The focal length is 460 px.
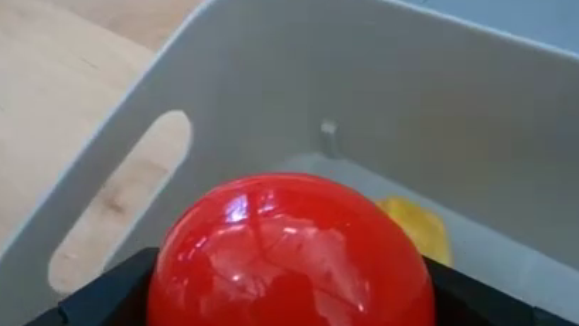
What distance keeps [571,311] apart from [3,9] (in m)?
0.31

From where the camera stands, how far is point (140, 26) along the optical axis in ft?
0.76

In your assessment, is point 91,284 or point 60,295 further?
point 60,295

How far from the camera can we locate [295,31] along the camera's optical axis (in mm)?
123

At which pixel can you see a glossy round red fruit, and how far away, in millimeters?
(289, 306), 68 millimeters

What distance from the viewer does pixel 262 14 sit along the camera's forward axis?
0.12 metres

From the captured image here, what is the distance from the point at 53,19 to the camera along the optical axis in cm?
24.8

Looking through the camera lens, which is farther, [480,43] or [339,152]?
[339,152]

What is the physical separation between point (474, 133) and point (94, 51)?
189mm

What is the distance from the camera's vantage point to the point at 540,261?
0.15 metres

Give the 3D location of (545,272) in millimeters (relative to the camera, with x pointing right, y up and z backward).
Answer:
(78, -34, -145)

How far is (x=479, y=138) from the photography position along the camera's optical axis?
124 mm

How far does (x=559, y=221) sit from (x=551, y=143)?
0.03 m

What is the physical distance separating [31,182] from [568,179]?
0.668ft

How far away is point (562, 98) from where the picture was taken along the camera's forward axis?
0.10 metres

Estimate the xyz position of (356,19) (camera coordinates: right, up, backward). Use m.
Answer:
(0.015, 0.034, -0.113)

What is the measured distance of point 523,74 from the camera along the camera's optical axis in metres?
0.10
